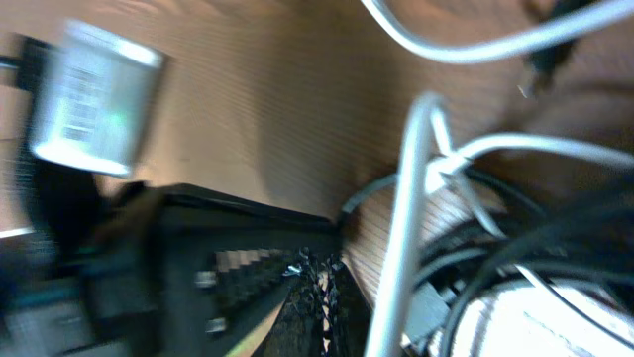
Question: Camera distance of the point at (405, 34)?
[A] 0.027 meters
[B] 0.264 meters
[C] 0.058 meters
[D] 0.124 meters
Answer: D

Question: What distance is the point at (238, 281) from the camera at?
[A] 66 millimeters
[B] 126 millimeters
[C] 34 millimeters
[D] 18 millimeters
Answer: B

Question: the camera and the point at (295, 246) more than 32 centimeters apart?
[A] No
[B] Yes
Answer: A

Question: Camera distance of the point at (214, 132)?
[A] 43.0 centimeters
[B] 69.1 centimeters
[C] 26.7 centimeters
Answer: C

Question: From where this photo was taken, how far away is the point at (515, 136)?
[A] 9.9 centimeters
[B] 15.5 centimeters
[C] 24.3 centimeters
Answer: A

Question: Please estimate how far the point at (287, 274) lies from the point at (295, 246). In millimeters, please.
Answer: 13 millimeters

